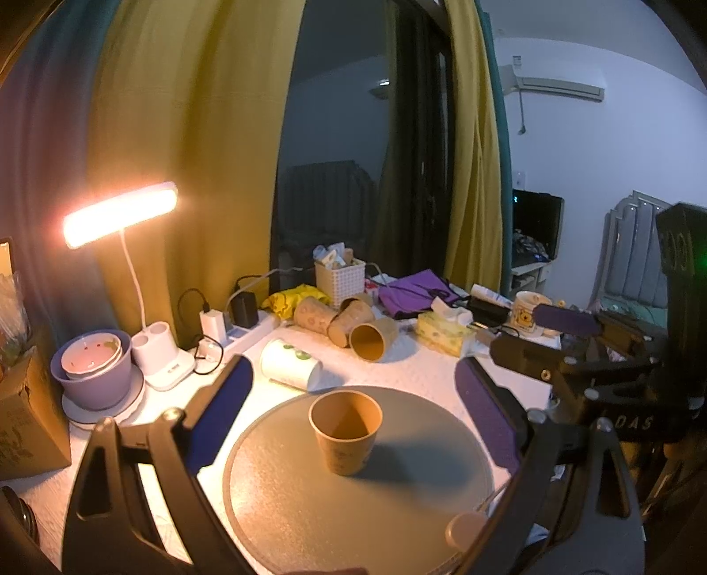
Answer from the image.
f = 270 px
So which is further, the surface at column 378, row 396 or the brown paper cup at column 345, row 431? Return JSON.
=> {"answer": "surface at column 378, row 396"}
